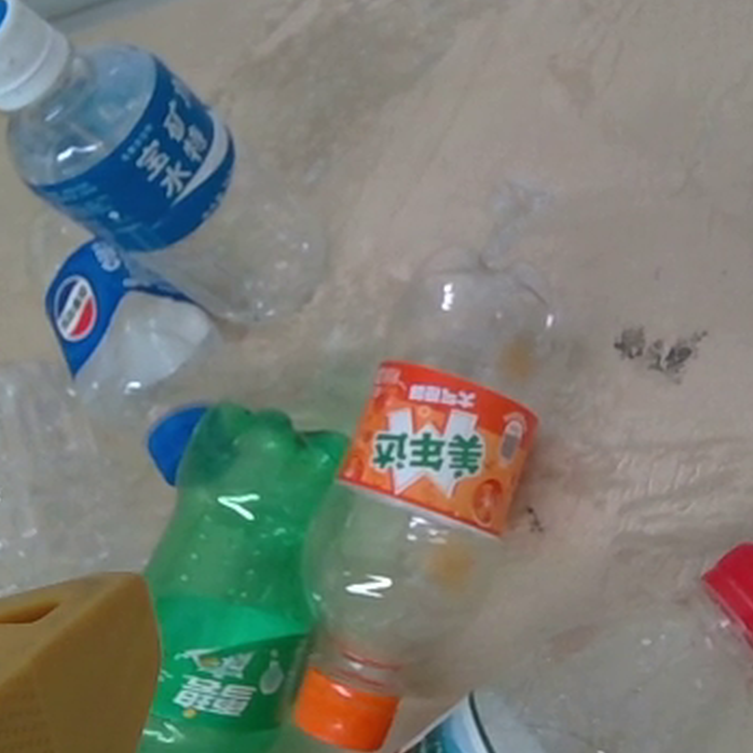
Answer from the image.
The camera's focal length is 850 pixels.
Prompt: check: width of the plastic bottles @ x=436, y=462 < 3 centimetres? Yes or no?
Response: no

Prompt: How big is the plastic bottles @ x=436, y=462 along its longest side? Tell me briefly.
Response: I make the plastic bottles @ x=436, y=462 about 15.8 centimetres.

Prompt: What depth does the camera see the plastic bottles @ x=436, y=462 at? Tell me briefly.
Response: Looks like 25.7 centimetres.

